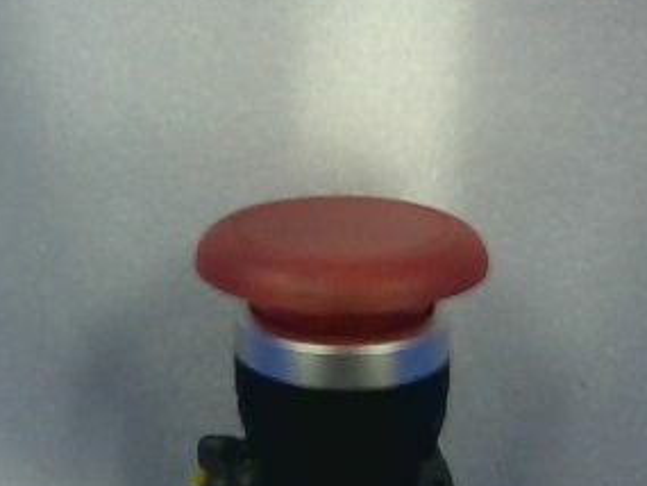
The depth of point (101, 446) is 0.168 meters.
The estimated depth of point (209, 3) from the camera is 0.156 meters.
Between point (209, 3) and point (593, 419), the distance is 0.088 meters.
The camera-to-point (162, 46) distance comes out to 0.156 meters.
